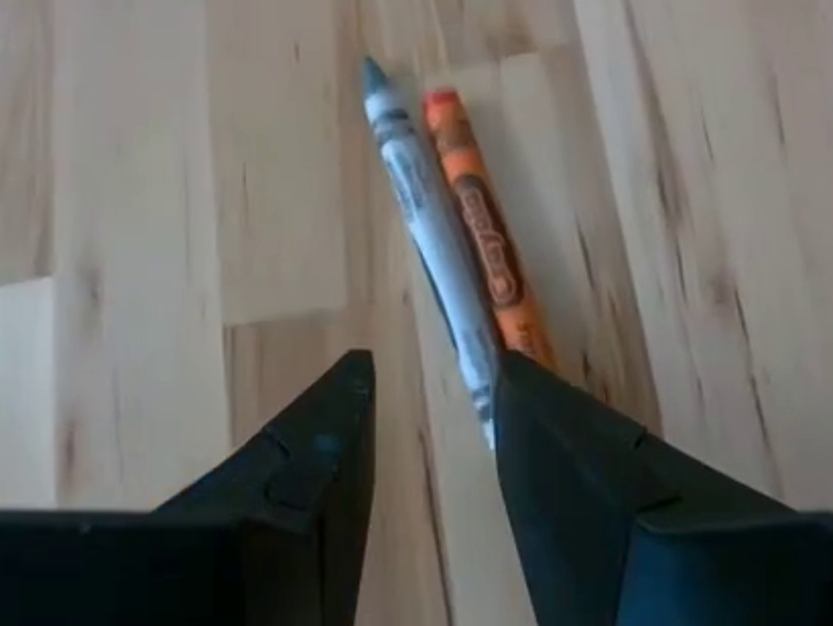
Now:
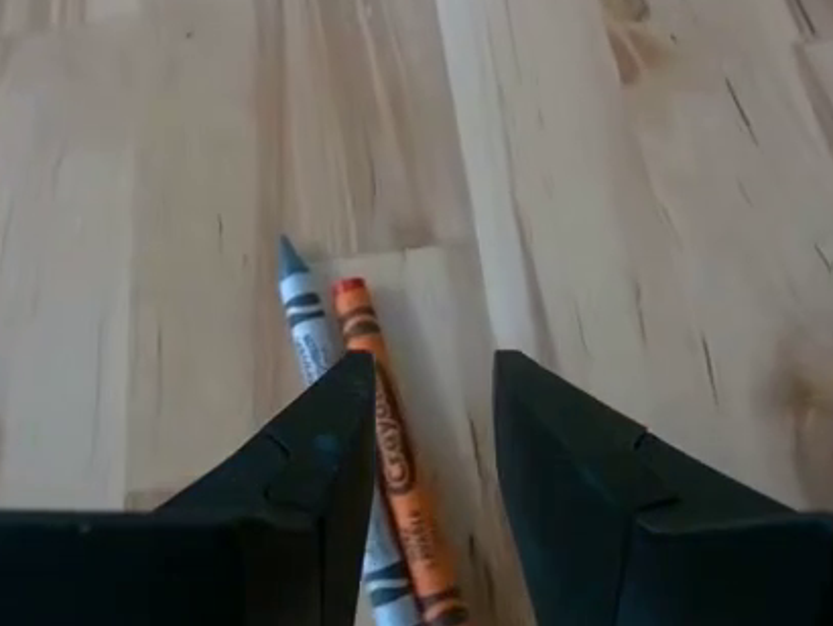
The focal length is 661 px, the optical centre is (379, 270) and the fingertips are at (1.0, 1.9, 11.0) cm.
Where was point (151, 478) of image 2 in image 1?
[249, 310]
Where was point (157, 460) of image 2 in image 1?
[255, 289]
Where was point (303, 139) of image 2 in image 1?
out of view
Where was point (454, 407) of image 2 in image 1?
[560, 221]
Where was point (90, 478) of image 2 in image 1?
[188, 313]
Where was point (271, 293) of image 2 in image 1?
[356, 119]
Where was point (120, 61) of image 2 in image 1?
out of view
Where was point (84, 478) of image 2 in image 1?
[182, 315]
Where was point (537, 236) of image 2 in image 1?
[651, 31]
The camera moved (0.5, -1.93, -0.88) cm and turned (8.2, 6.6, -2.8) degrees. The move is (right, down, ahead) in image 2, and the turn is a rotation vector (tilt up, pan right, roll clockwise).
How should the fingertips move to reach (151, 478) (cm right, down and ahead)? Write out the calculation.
Match in image 1: (249, 310)
Lens distortion: small
Corrected for the turn = (249, 310) rotated by (-8.2, -6.6, 2.8) degrees = (160, 401)
Shift in y = 401 - 478 = -77 px
Pixels from centre = 401 - 270 = 131 px
Depth = (focal length * move down - pixels from centre * move ahead) / shift = (661 * (-1.93) - 131 * (-0.88)) / (-77) = (-1275.73 - (-115.28)) / (-77) = -1160.45 / (-77) = 15.1 cm
Right of the camera = (x - centre x) * depth / focal length = (151 - 379) * 15.1 / 661 = -5.2 cm
Down from the camera = (y - centre y) * depth / focal length = (478 - 270) * 15.1 / 661 = 4.8 cm
From the fingertips = (right, down, depth) - fingertips = (-5.2, 4.8, 15.1) - (1.0, 1.9, 11.0) = (-6.2, 2.9, 4.1) cm
If I closed now, would that point be between the fingertips? no
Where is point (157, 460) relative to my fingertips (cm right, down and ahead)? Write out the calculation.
Match in image 1: (255, 289)
Lens distortion: small
Corrected for the turn = (255, 289) rotated by (-8.2, -6.6, 2.8) degrees = (168, 378)
Shift in y = 378 - 460 = -82 px
Pixels from centre = 378 - 270 = 108 px
Depth = (focal length * move down - pixels from centre * move ahead) / shift = (661 * (-1.93) - 108 * (-0.88)) / (-82) = (-1275.73 - (-95.04)) / (-82) = -1180.69 / (-82) = 14.4 cm
Right of the camera = (x - centre x) * depth / focal length = (157 - 379) * 14.4 / 661 = -4.8 cm
Down from the camera = (y - centre y) * depth / focal length = (460 - 270) * 14.4 / 661 = 4.1 cm
From the fingertips = (right, down, depth) - fingertips = (-4.8, 4.1, 14.4) - (1.0, 1.9, 11.0) = (-5.8, 2.2, 3.4) cm
If I closed now, would that point be between the fingertips? no
